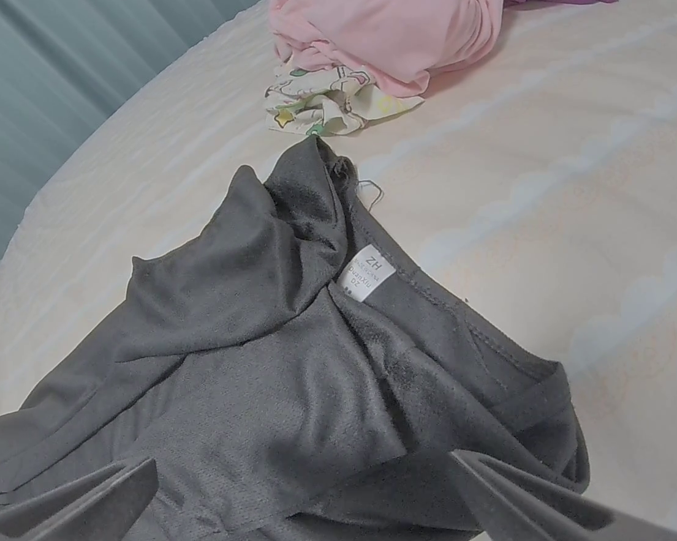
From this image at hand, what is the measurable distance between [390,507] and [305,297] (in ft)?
0.324

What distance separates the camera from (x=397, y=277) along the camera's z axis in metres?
0.159

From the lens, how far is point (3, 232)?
128.1 centimetres

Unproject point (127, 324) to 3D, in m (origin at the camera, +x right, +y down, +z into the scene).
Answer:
(-0.165, 0.040, 0.212)

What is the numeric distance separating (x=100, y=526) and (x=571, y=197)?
0.225 m

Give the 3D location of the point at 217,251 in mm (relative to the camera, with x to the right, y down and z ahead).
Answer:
(-76, -13, 191)

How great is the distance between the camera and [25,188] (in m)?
1.197

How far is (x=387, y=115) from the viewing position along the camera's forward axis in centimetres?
22.3

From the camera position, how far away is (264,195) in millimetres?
193

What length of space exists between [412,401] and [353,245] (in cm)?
8.8

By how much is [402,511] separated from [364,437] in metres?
0.032

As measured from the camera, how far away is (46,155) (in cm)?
114.6

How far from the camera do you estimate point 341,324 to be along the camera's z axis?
147 millimetres

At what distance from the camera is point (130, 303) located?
0.220m

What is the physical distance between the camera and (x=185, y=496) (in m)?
0.120

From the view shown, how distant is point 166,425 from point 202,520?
0.212ft

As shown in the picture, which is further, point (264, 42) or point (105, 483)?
point (264, 42)

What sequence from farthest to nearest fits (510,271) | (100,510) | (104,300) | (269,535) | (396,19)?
(104,300), (396,19), (510,271), (269,535), (100,510)

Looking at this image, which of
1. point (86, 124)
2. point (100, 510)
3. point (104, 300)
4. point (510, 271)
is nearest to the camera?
point (100, 510)

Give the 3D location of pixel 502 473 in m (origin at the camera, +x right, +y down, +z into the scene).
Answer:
(0.045, 0.051, 0.069)

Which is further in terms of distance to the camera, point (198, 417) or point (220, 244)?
point (220, 244)

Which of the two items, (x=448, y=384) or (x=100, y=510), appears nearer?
(x=100, y=510)

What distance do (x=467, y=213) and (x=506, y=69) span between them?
0.494 ft
